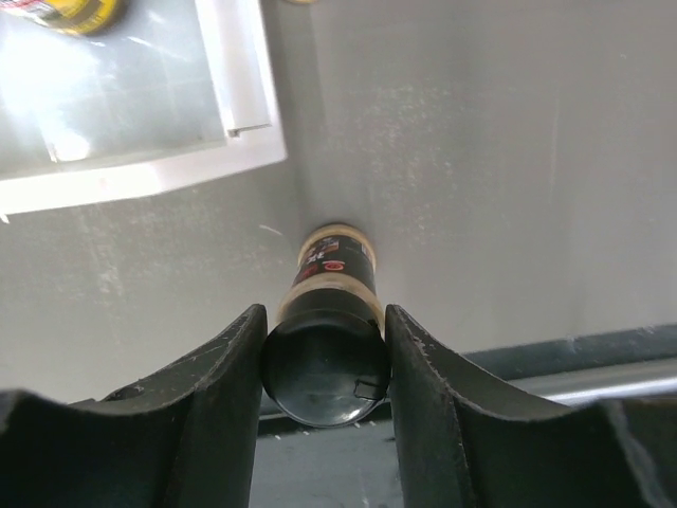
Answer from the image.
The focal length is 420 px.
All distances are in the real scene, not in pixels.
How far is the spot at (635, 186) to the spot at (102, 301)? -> Around 0.299 m.
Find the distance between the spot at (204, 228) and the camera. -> Around 0.218 m.
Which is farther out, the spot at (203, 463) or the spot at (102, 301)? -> The spot at (102, 301).
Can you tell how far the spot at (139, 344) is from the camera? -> Around 0.238 m.
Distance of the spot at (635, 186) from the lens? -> Around 0.222 m.
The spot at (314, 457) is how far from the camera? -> Around 0.266 m.
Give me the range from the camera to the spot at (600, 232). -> Around 0.230 m.
